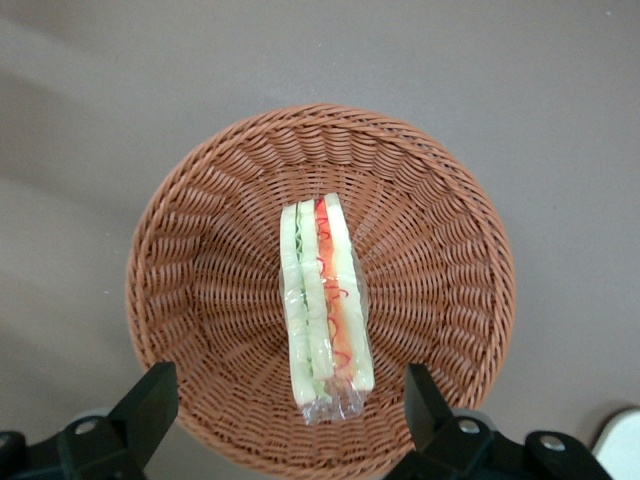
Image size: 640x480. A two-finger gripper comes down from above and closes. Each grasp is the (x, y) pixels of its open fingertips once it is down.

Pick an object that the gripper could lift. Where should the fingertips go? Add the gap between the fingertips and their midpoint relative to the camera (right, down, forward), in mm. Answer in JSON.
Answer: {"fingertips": [[272, 312], [377, 299]], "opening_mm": 68, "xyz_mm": [1, 39, 250]}

